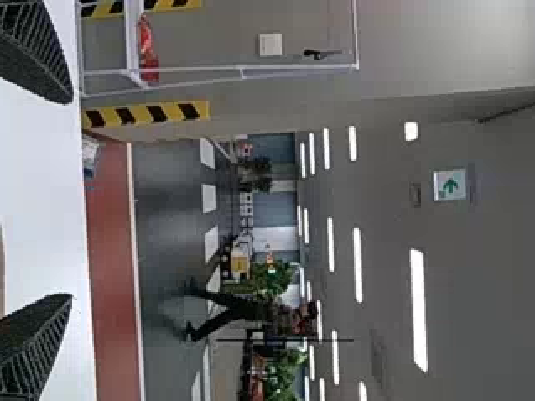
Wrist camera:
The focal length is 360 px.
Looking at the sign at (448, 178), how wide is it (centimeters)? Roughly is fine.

~23 centimeters.

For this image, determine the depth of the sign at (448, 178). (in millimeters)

~2779 millimeters.

